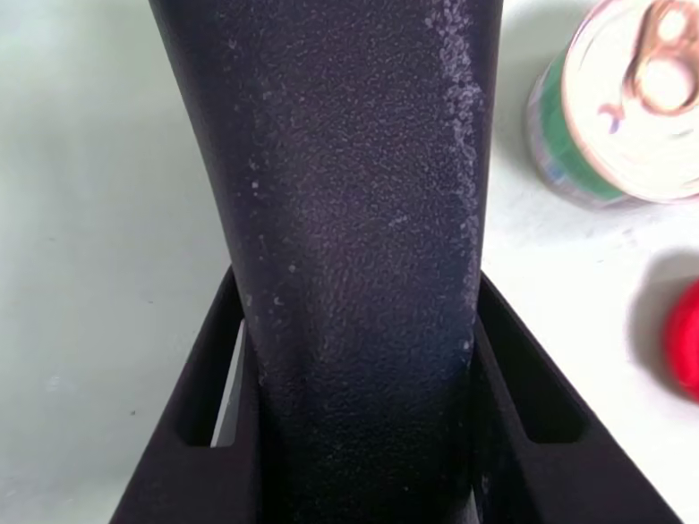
Query: How far does the camera sit from the long black case at pixel 351,186?
Result: 7.6 centimetres
Query: Give the depth of the spot at 263,101 relative to the camera.
Result: 7.1 centimetres
Query: How much is the distance from the spot at 460,239 to the long black case at pixel 351,186?
Result: 1.7 centimetres
Query: Give an estimate of the distance between the spot at 294,399 and the spot at 403,333.
Result: 1.9 centimetres
Query: Find the real distance, not the image one, between the spot at 601,452 and the spot at 369,73.
Result: 5.7 centimetres
